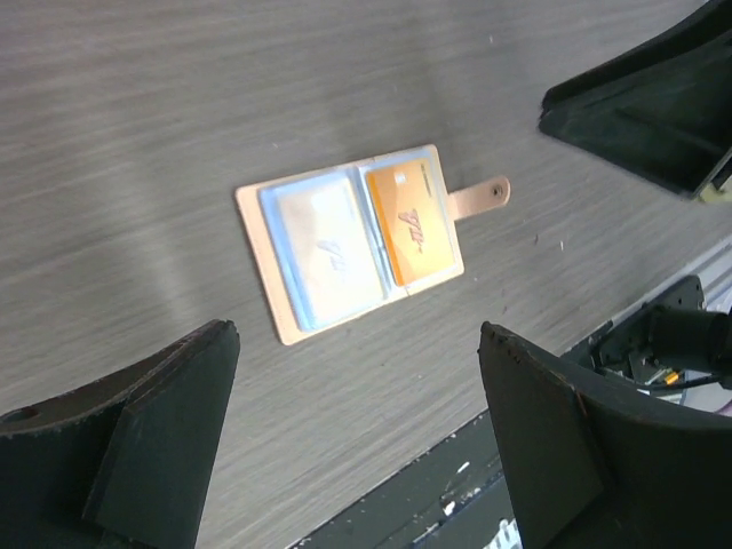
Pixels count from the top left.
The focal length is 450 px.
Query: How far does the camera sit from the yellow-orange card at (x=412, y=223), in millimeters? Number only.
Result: 332
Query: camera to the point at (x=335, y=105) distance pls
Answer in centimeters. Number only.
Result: 31.0
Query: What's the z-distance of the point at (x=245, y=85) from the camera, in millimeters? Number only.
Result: 280
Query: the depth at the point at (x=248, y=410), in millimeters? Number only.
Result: 283
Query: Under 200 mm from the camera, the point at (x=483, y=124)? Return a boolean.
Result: False
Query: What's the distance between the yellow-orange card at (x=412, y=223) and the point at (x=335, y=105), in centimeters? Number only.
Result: 9.9
